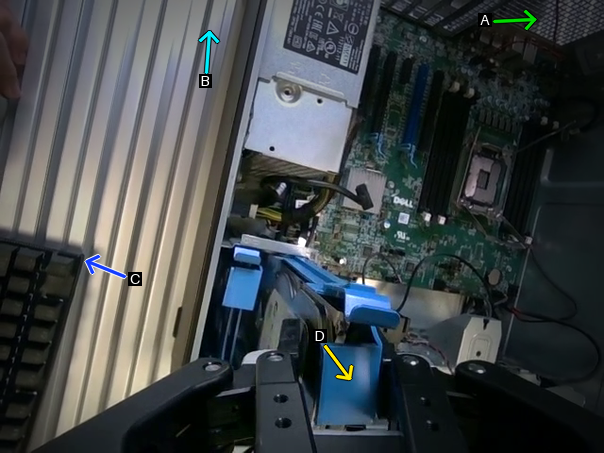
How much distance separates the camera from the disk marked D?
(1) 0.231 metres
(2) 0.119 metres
2
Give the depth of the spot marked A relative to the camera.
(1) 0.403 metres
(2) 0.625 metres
1
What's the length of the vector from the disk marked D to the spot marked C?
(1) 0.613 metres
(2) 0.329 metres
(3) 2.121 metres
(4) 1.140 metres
2
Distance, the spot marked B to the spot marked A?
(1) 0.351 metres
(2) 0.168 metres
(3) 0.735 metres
1
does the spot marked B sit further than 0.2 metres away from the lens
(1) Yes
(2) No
1
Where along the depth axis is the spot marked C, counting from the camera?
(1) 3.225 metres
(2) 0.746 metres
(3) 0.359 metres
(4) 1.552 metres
3
